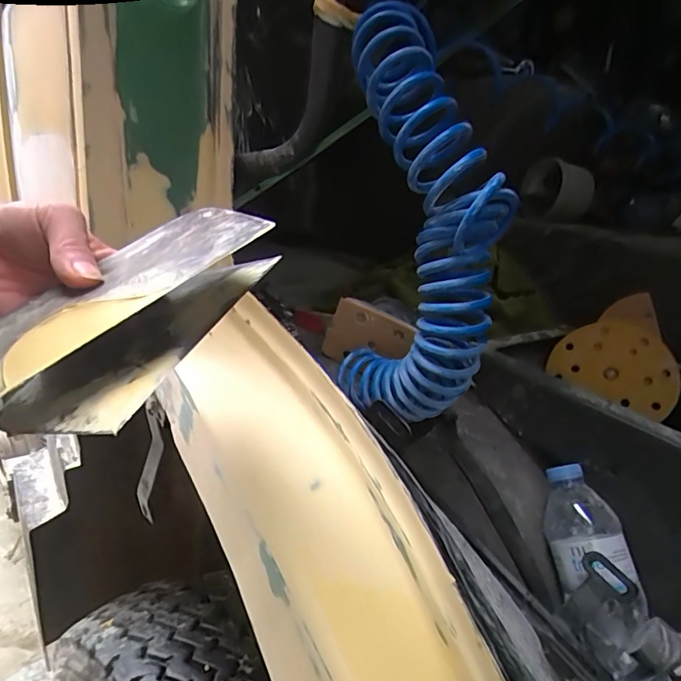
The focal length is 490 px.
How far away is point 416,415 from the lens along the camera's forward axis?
40.4 cm

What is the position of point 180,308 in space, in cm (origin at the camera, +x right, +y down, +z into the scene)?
(-9.3, -1.9, 28.6)

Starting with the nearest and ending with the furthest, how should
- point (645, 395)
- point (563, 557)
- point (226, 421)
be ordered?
point (226, 421) → point (563, 557) → point (645, 395)

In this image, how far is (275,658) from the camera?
35.3 cm

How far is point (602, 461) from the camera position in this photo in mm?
466

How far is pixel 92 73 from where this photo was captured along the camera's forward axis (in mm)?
405

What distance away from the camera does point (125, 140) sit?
426mm

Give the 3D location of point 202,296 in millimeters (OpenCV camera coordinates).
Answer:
(-82, -26, 290)

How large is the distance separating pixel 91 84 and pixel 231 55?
0.119 metres

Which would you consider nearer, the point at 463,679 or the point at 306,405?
the point at 463,679

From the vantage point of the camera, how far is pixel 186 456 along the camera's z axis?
421 mm

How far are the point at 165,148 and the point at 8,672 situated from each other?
2096 mm

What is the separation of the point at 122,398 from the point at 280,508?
0.167 metres

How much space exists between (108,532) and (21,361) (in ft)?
4.444

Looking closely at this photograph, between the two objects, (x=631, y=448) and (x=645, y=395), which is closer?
(x=631, y=448)

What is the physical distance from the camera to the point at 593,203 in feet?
2.867

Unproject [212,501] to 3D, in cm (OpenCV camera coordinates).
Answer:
(-10.2, 12.9, 39.1)

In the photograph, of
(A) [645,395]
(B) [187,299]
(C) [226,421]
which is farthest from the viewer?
(A) [645,395]

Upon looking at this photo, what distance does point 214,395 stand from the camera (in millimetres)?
400

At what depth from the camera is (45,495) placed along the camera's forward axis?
3.404 feet

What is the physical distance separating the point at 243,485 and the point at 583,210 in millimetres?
759

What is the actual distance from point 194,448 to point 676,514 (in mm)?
420

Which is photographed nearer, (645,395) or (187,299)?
(187,299)
